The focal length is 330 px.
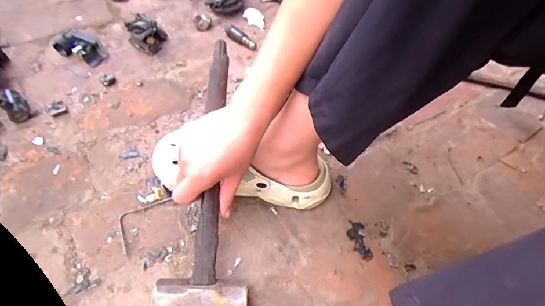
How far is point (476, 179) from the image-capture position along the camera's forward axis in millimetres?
558

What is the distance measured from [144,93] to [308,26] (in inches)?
15.91

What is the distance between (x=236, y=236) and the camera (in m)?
0.475

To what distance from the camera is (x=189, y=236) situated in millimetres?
478

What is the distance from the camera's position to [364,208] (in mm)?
516

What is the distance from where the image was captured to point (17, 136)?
0.559 meters

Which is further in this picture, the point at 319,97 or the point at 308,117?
the point at 308,117

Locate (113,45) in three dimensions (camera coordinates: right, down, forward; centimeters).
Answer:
(-33.5, -22.7, 70.6)

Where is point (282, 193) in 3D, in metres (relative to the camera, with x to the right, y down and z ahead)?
(0.015, 0.059, 0.488)

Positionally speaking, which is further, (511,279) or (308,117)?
(308,117)

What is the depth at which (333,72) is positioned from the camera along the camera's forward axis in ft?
0.948

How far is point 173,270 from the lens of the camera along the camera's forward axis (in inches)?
17.58

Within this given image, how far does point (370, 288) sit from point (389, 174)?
0.197 m

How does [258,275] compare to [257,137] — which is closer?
[257,137]

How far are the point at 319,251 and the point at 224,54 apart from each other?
295 mm

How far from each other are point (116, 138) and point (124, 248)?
205 mm

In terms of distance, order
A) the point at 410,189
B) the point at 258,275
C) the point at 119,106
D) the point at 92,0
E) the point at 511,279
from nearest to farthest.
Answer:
1. the point at 511,279
2. the point at 258,275
3. the point at 410,189
4. the point at 119,106
5. the point at 92,0

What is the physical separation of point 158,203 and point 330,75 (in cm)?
33.6

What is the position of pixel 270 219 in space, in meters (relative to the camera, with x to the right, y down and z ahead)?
(-0.003, 0.099, 0.493)

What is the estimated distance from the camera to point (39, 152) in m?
0.545

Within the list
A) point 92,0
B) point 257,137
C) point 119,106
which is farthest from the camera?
point 92,0

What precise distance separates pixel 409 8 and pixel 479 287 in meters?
0.183

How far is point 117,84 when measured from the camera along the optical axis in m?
0.640
